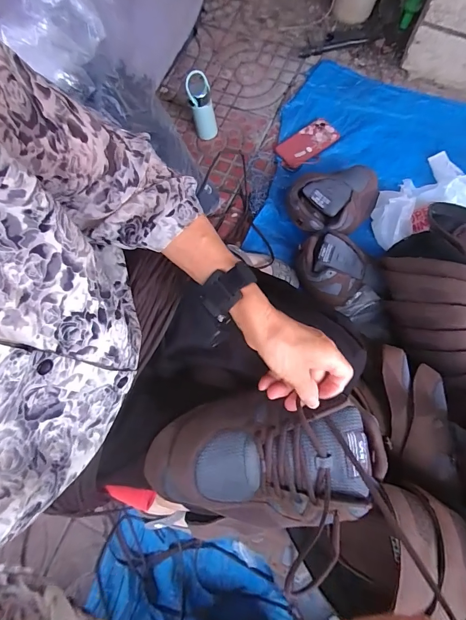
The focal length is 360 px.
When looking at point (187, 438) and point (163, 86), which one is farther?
point (163, 86)

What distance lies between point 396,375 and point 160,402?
0.330 metres

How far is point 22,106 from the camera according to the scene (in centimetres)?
20.7

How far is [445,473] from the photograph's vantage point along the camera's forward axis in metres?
0.459

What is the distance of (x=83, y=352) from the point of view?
30.5 cm

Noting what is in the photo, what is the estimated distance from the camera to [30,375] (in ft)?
0.879

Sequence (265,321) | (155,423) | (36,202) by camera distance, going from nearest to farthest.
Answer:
(36,202) → (265,321) → (155,423)

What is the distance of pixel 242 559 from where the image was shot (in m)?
0.685

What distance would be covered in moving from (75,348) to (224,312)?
0.134m

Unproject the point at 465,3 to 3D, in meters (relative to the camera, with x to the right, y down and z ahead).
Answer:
(0.520, -0.688, 0.728)

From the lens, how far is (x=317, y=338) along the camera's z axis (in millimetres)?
339

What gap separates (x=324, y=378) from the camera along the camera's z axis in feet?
1.195

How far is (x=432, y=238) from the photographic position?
724 millimetres

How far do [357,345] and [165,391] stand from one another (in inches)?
9.36

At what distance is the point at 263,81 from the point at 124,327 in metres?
0.953

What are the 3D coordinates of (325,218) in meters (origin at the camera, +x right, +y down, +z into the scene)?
(0.199, -0.200, 0.746)

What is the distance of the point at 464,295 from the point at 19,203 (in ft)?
2.117

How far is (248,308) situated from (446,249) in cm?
54.8

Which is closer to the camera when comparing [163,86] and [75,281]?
[75,281]

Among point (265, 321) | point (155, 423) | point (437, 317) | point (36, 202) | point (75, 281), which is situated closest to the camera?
point (36, 202)

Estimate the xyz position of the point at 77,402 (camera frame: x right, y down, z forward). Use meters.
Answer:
(-0.131, 0.077, 0.312)

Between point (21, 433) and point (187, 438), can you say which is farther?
point (187, 438)

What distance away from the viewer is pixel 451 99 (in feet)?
3.013
